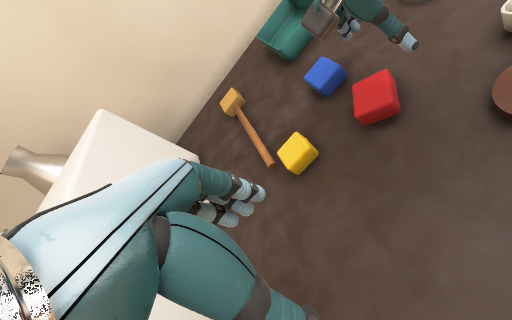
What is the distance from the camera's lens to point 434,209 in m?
0.257

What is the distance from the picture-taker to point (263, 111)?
0.565 metres

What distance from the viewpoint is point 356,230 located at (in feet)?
1.001

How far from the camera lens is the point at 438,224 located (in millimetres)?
249

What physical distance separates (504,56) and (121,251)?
37.9cm

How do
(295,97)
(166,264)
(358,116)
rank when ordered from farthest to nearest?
(295,97) > (358,116) > (166,264)

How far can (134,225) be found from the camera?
0.223 ft

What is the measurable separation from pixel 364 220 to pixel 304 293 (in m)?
0.117

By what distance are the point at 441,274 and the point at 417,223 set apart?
0.049 m

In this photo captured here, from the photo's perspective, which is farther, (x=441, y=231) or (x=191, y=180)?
(x=441, y=231)

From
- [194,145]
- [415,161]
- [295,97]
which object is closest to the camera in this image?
[415,161]

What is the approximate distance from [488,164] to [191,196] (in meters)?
0.279

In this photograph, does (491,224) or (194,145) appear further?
(194,145)

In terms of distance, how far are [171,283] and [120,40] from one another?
0.800 metres

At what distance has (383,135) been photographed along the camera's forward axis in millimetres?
331

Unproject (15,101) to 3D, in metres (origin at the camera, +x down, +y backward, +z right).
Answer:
(-0.160, -0.704, -0.657)

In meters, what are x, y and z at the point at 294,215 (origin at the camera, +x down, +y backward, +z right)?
(0.082, -0.382, 0.057)

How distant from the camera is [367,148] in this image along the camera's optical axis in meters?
0.340

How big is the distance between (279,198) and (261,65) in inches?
15.48

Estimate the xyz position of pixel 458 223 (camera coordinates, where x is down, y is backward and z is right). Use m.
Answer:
(0.059, -0.238, 0.187)

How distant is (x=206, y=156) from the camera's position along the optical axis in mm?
678

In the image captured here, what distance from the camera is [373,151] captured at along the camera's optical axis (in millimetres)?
332
